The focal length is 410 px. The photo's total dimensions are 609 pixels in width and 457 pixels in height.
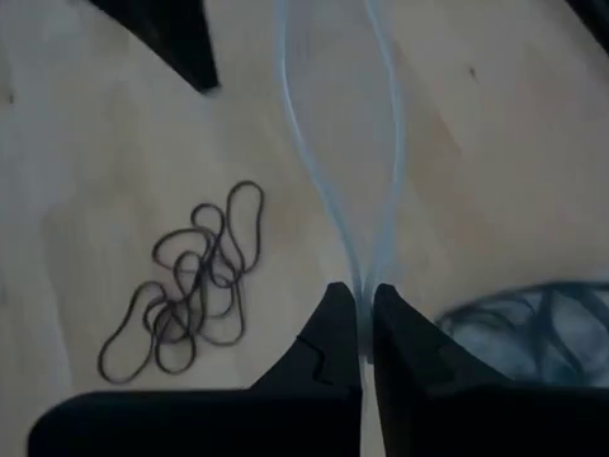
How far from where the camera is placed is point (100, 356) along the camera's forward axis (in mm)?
323

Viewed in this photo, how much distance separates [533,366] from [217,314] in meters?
0.21

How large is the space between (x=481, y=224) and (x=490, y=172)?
0.130 ft

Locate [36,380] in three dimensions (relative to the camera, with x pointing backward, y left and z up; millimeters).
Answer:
(-330, 214, -121)

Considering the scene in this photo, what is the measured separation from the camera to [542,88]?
300 mm

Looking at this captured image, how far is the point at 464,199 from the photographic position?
0.29 metres

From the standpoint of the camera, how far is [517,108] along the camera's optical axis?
0.30 meters

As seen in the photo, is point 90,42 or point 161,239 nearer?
point 161,239

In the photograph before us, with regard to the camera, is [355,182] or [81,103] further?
[81,103]

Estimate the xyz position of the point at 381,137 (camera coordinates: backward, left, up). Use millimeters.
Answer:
(-317, -59, 70)

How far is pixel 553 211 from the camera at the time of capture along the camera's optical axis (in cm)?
27.8

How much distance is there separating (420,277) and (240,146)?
0.18 meters

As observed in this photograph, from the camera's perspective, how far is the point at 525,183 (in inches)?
11.27

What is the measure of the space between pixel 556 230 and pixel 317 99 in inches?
7.97

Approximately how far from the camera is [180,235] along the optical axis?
33.4cm

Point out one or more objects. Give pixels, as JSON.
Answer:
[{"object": "clear plastic bag", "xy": [338, 152]}]

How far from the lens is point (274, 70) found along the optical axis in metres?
0.35

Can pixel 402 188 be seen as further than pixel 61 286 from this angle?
No
